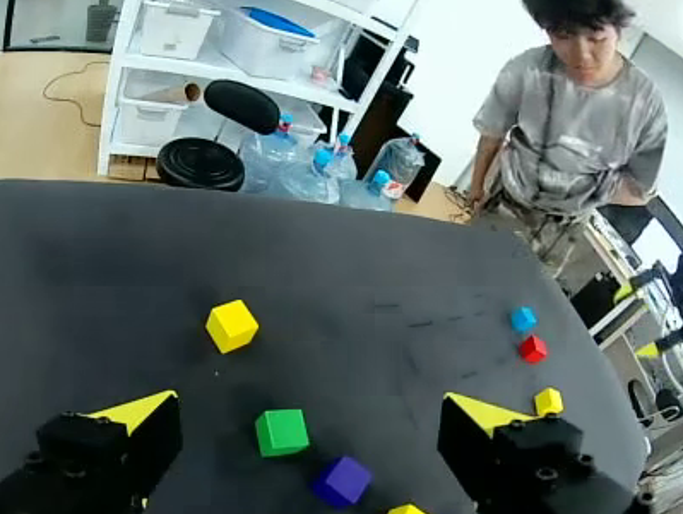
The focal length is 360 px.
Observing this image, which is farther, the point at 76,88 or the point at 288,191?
the point at 76,88

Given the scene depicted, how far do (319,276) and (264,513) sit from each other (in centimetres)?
26.4

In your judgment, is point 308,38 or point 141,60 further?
point 308,38

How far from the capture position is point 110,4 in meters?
1.95

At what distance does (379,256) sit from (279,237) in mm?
147

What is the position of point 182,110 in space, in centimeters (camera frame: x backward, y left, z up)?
(-129.0, 64.0, 60.9)

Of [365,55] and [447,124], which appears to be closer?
[365,55]

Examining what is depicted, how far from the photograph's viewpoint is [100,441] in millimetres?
55

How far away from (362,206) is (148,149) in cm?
95.3

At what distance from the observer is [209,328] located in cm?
28.9

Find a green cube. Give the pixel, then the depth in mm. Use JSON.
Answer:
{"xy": [279, 432], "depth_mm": 236}

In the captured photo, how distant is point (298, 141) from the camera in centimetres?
150.1

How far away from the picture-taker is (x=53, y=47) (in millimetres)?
1945

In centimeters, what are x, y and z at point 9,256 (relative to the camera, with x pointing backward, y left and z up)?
(-22.8, 30.5, 0.3)

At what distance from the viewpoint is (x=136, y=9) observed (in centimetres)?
89.2

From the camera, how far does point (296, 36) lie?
1.23 metres

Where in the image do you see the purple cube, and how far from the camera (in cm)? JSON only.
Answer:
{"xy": [343, 480], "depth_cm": 22.8}

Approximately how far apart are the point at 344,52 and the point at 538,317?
1.75m

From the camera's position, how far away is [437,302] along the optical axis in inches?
19.48
